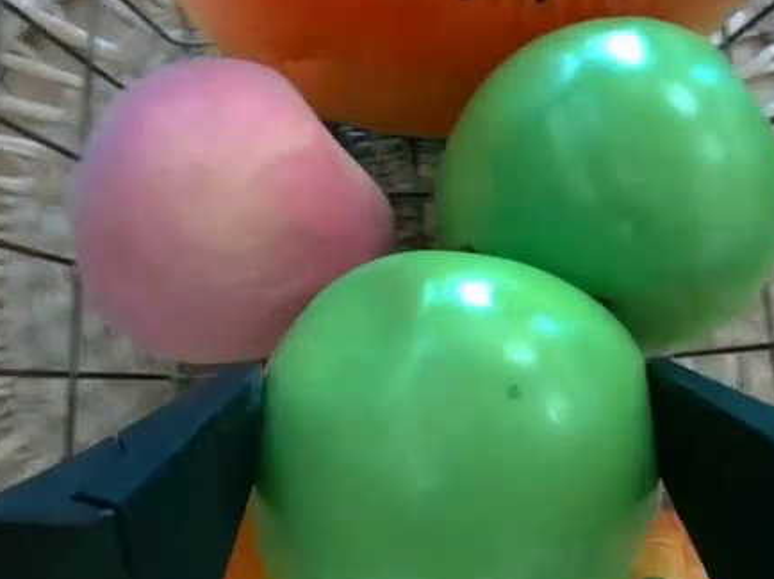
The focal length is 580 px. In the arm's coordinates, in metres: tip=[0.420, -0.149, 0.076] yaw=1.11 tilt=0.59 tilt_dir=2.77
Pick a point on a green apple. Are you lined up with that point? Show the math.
Green apple: at (453, 433)
Spot straight below the gripper: (473, 399)
Offset right in the picture ≈ -0.004 m
Offset up in the picture ≈ -0.006 m
Picture right, in the arm's axes = (cos(yaw), sin(yaw)) = (cos(1.11), sin(1.11)) = (0.445, 0.896)
Picture up, in the arm's axes = (-sin(yaw), cos(yaw)) = (-0.896, 0.445)
Move = offset right * picture right + offset up * picture up = -0.004 * (0.445, 0.896) + (-0.006) * (-0.896, 0.445) = (0.004, -0.006) m
Target = tip + move = (0.420, -0.149) + (0.004, -0.006) = (0.424, -0.155) m
Distance to move = sqrt(0.004^2 + (-0.006)^2) = 0.007 m
Lined up (within 0.02 m)? 0.007 < 0.02, so yes
